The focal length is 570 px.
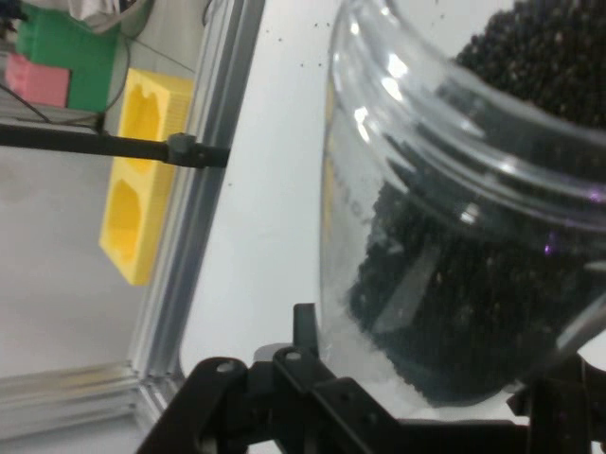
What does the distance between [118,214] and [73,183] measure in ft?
2.220

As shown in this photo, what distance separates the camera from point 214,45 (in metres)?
0.719

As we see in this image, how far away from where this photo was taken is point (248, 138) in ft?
1.934

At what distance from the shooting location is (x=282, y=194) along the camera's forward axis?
1.798ft

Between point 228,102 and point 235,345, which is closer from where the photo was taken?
point 235,345

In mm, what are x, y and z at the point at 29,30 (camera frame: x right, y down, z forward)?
(-854, -613, 1805)

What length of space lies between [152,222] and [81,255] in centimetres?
46.0

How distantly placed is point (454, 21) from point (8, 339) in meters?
0.821

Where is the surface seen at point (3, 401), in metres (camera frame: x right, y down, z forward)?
(-0.375, 0.219, 0.721)

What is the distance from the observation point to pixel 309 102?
0.519 meters

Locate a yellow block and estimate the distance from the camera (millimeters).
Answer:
[142,171], 803 millimeters

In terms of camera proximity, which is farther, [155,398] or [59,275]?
[59,275]

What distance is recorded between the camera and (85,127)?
1997mm

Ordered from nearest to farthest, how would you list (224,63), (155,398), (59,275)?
(224,63) → (155,398) → (59,275)

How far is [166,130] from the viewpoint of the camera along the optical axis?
75.8cm

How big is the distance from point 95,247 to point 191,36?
0.715 metres

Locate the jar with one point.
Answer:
(464, 217)

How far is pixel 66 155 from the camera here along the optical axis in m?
1.630

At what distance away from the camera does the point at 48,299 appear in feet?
3.352
